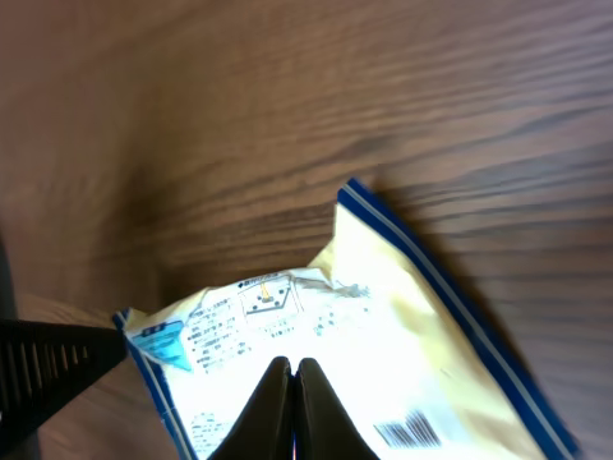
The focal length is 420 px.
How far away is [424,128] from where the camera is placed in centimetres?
17.4

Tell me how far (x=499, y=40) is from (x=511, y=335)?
113 millimetres

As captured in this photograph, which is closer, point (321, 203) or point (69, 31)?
point (321, 203)

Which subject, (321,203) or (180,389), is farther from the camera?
(180,389)

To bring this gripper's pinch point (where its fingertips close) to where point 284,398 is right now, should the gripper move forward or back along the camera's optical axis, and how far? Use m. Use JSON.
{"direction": "back", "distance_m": 0.021}

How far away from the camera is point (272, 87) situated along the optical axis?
215 millimetres

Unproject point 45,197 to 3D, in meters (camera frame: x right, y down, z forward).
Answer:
(-0.253, -0.032, 0.389)

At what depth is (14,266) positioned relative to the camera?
0.465 m

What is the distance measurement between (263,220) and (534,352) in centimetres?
14.2

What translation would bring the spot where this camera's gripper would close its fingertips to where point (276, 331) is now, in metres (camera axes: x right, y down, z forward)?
(-0.010, 0.012, 0.093)

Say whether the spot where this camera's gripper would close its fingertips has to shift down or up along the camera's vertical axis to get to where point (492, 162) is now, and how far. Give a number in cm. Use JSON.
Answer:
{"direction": "up", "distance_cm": 6.0}

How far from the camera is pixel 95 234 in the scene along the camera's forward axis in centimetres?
34.4

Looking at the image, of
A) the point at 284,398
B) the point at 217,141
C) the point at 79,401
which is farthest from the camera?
the point at 79,401

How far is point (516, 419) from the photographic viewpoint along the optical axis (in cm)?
16.4

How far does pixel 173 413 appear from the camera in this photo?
251mm

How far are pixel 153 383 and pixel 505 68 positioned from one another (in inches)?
9.76

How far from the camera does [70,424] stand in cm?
43.8

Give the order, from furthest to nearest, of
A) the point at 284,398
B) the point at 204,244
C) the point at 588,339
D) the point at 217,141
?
1. the point at 204,244
2. the point at 217,141
3. the point at 588,339
4. the point at 284,398

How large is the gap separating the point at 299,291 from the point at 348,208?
0.041 m

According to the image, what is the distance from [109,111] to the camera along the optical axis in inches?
12.01

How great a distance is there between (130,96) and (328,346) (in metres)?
0.223

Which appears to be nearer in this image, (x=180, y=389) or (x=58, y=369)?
(x=58, y=369)

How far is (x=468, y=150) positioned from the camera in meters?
0.166

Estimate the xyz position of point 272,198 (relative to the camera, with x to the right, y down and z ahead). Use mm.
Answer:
(-19, -17, 226)

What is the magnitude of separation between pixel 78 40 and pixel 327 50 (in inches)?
9.15

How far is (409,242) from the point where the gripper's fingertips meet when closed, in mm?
94

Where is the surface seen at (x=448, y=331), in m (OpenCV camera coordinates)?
(0.055, 0.040, 0.163)
